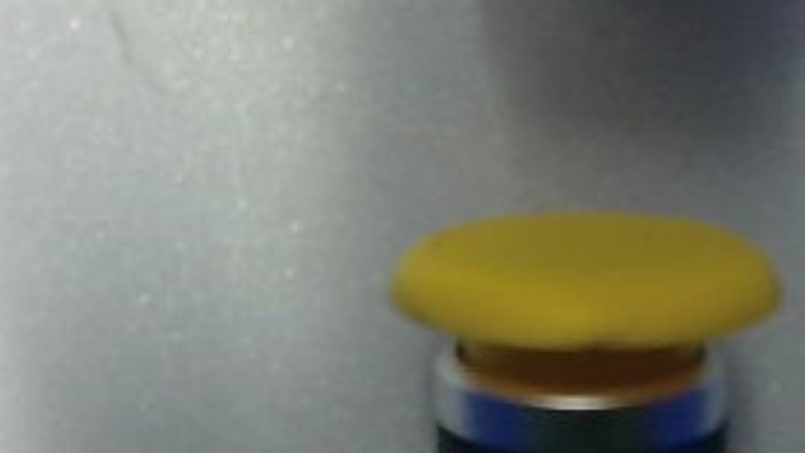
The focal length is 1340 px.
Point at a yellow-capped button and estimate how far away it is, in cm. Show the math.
Pixel: (561, 281)
Opposite edges: (393, 281), (774, 281)
Size in pixels = 774 - 393 = 381 px
Actual size ~ 4.3 cm
Depth = focal length * actual size / size in pixels = 1340 * 4.3 / 381 = 15.1 cm
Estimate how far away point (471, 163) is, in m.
0.171
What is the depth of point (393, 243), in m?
0.173
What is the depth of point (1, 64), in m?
0.168
